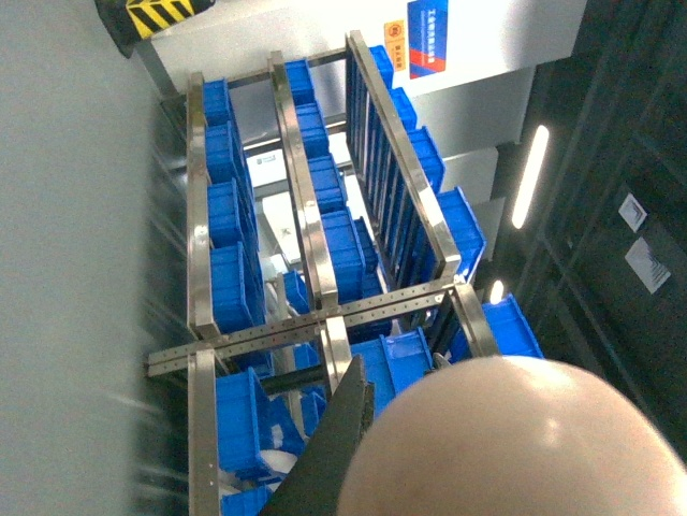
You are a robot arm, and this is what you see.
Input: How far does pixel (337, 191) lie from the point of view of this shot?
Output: 2.194 metres
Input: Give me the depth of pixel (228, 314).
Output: 1.913 metres
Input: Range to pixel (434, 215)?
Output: 1.959 metres
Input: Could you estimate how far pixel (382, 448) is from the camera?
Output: 0.074 metres
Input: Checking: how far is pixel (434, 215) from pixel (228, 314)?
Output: 1.024 metres
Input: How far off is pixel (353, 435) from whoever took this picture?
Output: 0.085 metres
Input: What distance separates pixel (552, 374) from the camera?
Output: 0.077 metres
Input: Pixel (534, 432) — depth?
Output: 0.066 metres
